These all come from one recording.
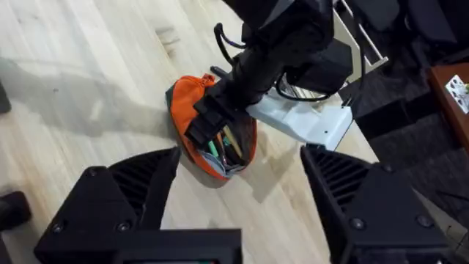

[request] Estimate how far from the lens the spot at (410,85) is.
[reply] Around 243.6 centimeters
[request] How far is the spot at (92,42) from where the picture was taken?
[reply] Around 52.2 centimeters
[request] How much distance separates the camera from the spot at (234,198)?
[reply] Around 53.3 centimeters
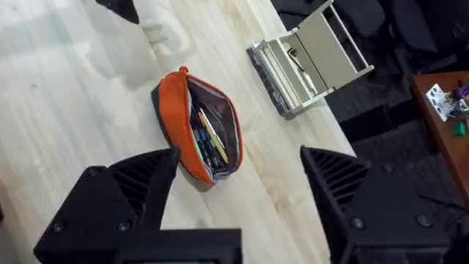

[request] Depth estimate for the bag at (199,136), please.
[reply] Around 51.2 centimeters
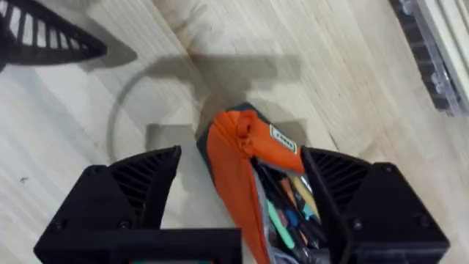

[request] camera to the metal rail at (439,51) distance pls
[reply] Around 29.1 centimeters
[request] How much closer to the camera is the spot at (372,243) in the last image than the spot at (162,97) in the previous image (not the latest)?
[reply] 39.7 centimeters
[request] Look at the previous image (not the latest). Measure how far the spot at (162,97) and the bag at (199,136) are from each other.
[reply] Around 9.9 centimeters
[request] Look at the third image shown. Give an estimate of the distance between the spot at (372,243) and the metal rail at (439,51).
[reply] Around 28.4 centimeters
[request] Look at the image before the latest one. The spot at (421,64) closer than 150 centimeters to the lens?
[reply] No
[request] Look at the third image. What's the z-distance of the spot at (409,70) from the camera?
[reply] Around 33.1 centimeters
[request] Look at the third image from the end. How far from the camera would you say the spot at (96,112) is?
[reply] Around 48.3 centimeters
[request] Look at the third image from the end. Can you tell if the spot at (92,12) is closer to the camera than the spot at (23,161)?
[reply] No
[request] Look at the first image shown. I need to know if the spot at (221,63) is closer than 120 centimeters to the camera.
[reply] Yes
